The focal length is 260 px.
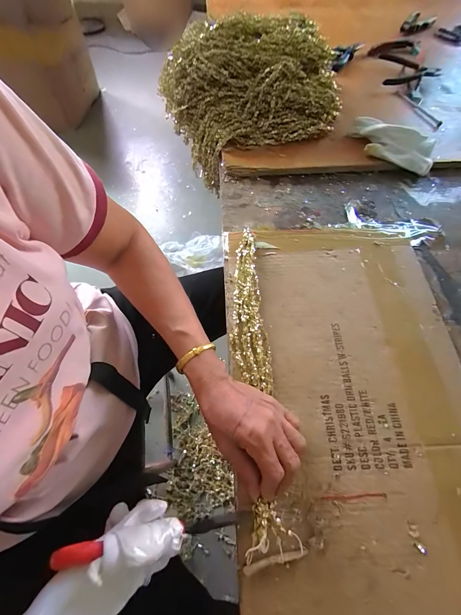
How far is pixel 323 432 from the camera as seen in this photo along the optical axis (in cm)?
30.2

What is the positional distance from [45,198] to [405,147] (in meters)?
0.574

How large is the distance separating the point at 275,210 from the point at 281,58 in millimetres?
253

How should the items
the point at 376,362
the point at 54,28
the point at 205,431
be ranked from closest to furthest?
the point at 376,362 → the point at 205,431 → the point at 54,28

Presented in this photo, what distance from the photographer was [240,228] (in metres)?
0.432

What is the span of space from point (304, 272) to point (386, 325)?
0.131 meters

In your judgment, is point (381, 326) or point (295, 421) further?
point (381, 326)

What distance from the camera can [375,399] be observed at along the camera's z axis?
1.035ft

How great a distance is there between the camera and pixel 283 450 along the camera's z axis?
0.825 ft

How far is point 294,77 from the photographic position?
46.6cm

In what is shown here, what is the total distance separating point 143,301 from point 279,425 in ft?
0.678

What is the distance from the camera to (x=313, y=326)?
1.162 feet

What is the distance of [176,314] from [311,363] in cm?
18.0

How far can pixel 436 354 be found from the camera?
13.47 inches

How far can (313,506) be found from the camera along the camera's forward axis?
27.2cm

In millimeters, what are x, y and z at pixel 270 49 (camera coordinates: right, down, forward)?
(69, -442, 450)

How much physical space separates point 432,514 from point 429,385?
0.134 metres

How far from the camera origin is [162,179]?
129.6cm

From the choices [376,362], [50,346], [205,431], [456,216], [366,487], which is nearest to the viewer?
[50,346]

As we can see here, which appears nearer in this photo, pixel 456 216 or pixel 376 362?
pixel 376 362

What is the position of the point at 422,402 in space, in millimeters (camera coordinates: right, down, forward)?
(230, 114, 314)

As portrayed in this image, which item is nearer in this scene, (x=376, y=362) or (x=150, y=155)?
(x=376, y=362)

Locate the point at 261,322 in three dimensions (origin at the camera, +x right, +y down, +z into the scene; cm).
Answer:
(4.1, 2.0, 34.8)
